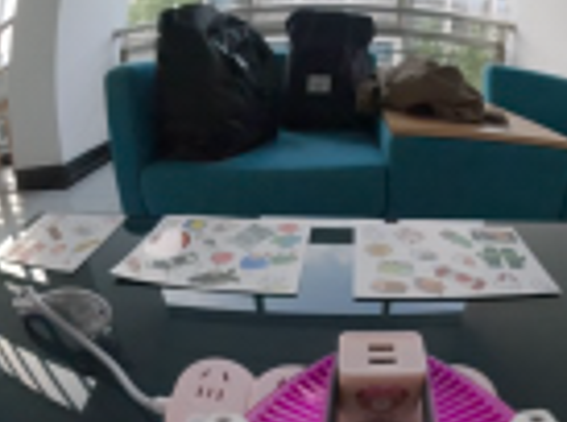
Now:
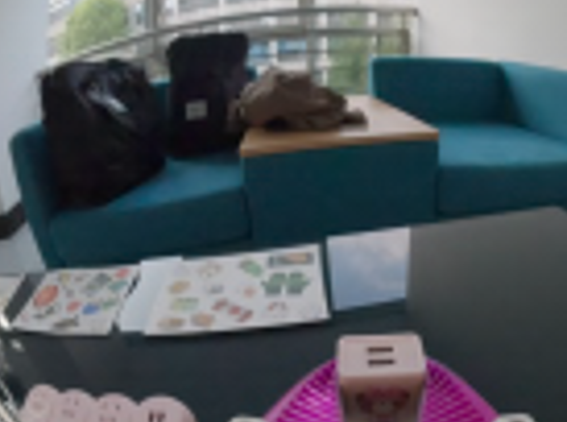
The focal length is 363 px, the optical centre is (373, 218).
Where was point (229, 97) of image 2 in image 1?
[358, 77]
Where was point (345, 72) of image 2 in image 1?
hidden
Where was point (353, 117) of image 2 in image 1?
[494, 116]
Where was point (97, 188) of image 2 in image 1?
[211, 142]
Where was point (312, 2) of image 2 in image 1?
[411, 3]
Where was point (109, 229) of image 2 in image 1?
[223, 187]
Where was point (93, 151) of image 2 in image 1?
[213, 101]
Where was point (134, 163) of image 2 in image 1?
[253, 124]
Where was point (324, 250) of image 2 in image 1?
[520, 231]
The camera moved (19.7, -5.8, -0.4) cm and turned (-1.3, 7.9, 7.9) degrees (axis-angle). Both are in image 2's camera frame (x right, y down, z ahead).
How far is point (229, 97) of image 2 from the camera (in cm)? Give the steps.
Match in image 1: (358, 77)
Lens distortion: too large to triangulate
Estimated depth ≈ 107.2 cm
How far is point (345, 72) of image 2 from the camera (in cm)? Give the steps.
Match in image 1: hidden, so can't triangulate
Estimated depth ≈ 273.0 cm
